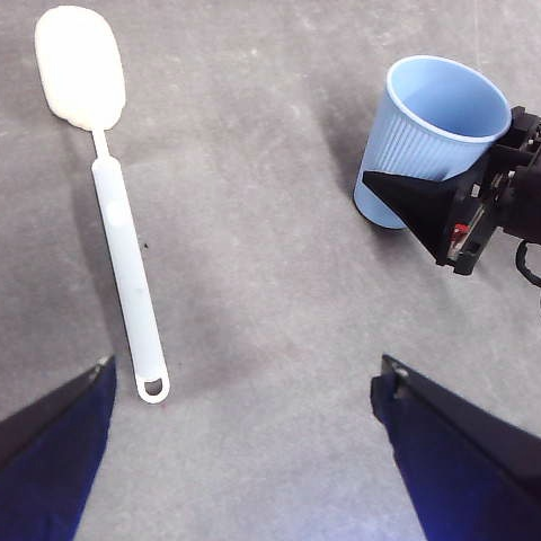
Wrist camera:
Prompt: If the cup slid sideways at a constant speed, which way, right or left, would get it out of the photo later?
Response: left

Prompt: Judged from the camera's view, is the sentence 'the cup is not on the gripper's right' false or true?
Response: false

